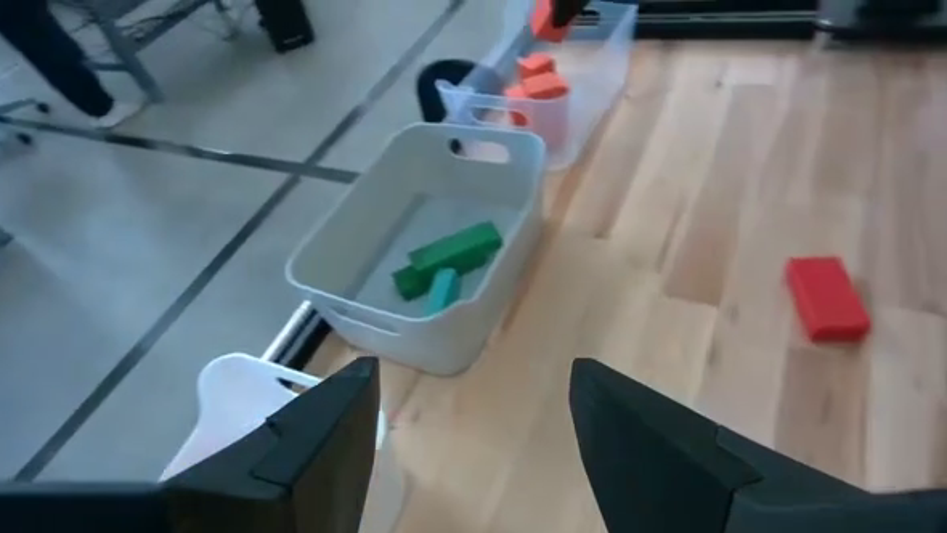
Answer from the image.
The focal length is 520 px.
| end effector lateral offset to the block at pixel [827, 302] | Right: 24.3 centimetres. |
| end effector lateral offset to the white bin at pixel [427, 191] | Left: 2.0 centimetres. |
| the white bin at pixel [427, 191] forward offset from the jaw tips along the approach axis | 40.7 centimetres. |
| TCP to the block at pixel [827, 302] along tool axis | 21.6 centimetres. |
